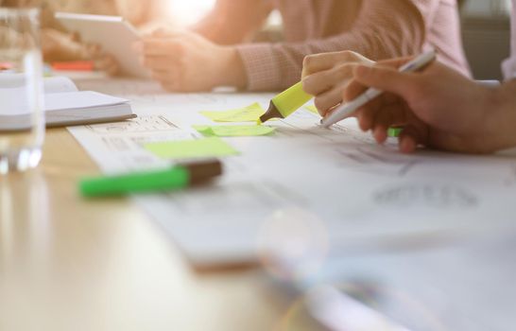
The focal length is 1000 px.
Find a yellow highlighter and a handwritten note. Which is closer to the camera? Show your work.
Yellow highlighter: pixel (286, 103), depth ≈ 106.4 cm
Handwritten note: pixel (192, 148), depth ≈ 87.8 cm
Compare the depths: 87.8 < 106.4
Closer: handwritten note
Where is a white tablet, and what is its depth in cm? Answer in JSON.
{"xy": [108, 38], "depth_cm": 170.3}
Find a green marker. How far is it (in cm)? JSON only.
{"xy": [151, 181], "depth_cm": 72.6}
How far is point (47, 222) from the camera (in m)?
0.69
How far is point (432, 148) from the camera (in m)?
0.91
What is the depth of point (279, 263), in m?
0.62
